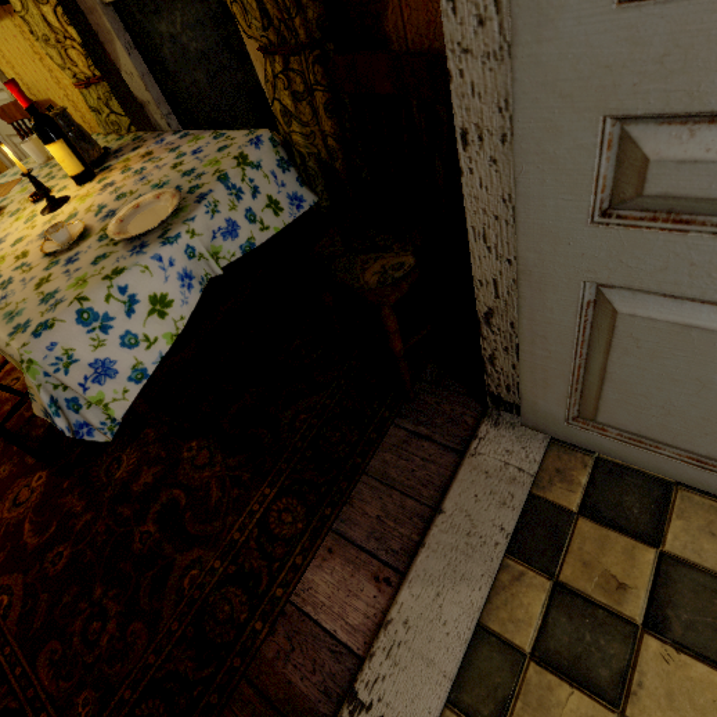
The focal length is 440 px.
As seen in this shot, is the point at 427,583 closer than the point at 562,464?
Yes

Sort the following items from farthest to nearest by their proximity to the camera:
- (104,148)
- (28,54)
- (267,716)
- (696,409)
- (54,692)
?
1. (28,54)
2. (104,148)
3. (54,692)
4. (267,716)
5. (696,409)

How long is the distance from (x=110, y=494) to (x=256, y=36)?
1.95 metres

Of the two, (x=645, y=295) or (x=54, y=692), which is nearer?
(x=645, y=295)

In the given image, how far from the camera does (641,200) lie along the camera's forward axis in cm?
80

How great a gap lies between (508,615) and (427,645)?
25cm

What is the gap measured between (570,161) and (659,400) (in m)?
0.69

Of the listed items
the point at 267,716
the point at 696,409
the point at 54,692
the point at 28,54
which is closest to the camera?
the point at 696,409

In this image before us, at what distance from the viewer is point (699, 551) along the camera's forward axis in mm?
1311

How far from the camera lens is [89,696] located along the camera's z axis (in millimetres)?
1463

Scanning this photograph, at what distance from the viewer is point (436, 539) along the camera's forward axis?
4.82 ft

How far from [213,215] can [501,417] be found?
1.27 metres

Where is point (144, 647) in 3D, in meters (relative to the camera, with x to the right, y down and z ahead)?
(-0.73, 0.97, 1.51)

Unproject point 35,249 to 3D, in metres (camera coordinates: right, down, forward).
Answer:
(-1.32, -0.45, 1.70)

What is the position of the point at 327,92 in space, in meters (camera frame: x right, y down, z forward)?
(-0.11, -0.94, 1.51)

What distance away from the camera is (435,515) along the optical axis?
1.51 m

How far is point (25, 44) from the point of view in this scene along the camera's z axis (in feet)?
8.05

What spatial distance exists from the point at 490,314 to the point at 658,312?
16.0 inches

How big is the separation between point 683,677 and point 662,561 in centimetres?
26

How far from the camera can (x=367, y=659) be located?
4.34ft

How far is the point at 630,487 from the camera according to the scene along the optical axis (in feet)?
4.75

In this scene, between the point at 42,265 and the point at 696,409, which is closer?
the point at 696,409

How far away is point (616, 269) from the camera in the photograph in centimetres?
93
